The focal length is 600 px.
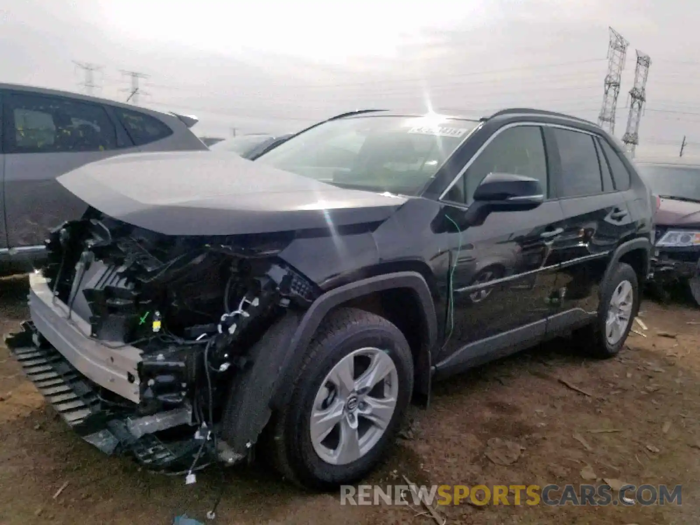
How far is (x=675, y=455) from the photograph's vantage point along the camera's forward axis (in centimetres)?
348

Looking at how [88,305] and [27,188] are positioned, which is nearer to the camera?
[88,305]

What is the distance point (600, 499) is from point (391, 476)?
1049mm

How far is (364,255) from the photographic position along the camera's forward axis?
2.63m

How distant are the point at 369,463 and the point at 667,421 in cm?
225

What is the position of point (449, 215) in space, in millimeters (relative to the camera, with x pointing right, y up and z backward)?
(507, 240, -3057)

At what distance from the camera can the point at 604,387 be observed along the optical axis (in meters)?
4.41

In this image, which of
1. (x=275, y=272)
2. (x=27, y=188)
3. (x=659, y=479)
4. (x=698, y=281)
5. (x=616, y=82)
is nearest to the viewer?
(x=275, y=272)

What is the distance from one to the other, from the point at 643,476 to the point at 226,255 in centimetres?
252

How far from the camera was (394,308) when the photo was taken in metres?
3.02

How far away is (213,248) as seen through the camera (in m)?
2.35

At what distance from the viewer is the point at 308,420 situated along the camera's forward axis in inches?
99.0

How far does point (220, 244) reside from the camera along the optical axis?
237 cm

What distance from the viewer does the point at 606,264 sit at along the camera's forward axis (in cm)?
445

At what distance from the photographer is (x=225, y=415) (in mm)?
2393

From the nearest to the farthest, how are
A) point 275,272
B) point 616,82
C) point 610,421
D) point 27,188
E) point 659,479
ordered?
1. point 275,272
2. point 659,479
3. point 610,421
4. point 27,188
5. point 616,82

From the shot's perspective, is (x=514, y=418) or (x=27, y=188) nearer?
(x=514, y=418)

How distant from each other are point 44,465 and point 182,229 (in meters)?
1.45

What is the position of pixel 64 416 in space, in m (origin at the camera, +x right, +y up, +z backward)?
(-1.20, -0.65, -2.51)

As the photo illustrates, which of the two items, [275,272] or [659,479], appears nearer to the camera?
[275,272]

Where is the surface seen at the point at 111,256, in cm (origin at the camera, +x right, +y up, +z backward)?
(-106, 3, -266)

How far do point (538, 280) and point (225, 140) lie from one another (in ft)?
27.0

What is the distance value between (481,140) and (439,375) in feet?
4.38
